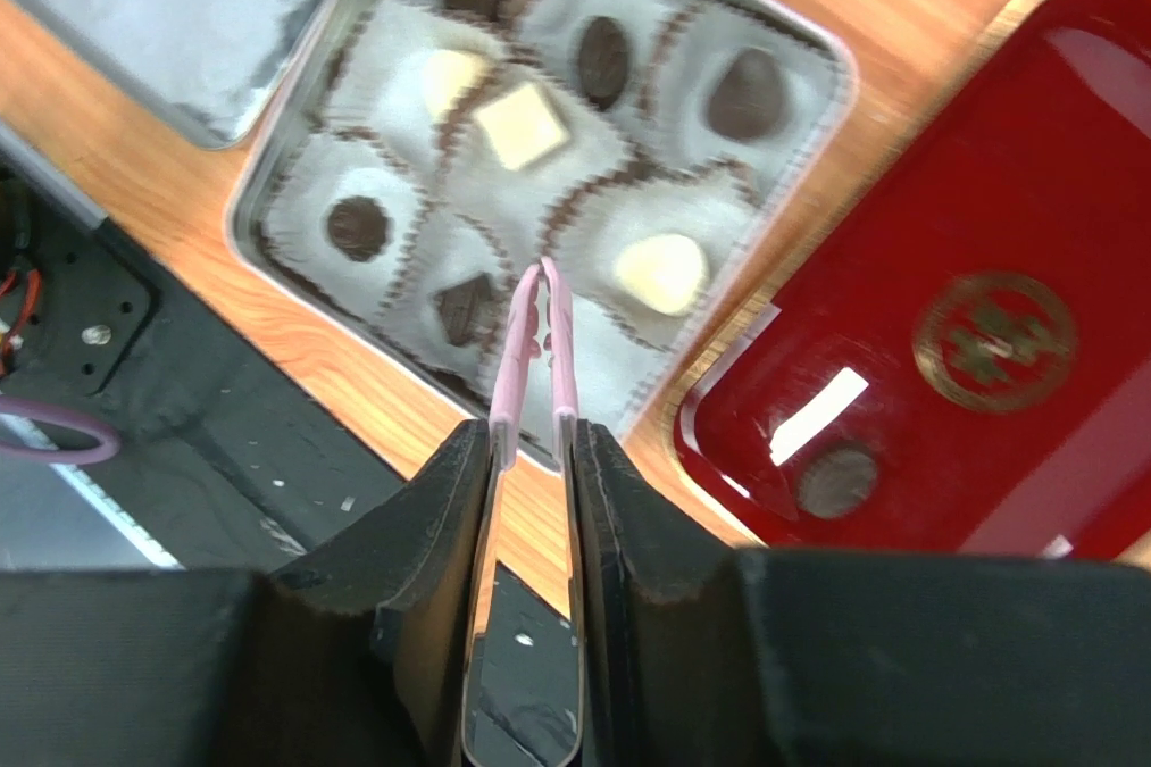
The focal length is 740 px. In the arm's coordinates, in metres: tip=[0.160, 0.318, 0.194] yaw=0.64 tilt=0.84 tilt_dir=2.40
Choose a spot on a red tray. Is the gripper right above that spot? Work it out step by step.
Red tray: at (1107, 169)
Going straight down, the gripper lands at: (608, 374)
Error right in the picture ≈ 0.186 m
Error up in the picture ≈ 0.077 m
Picture right, in the arm's axes = (cos(yaw), sin(yaw)) = (cos(0.64), sin(0.64)) = (0.802, 0.597)
Picture up, in the arm's axes = (-sin(yaw), cos(yaw)) = (-0.597, 0.802)
Move = error right × picture right + error up × picture up = 0.186 × (0.802, 0.597) + 0.077 × (-0.597, 0.802) = (0.103, 0.173) m
Goal = tip + move = (0.160, 0.318) + (0.103, 0.173) = (0.263, 0.491) m
Distance to move = √(0.103² + 0.173²) = 0.201 m
Lined up (within 0.02 m)? 0.201 ≥ 0.02, so no
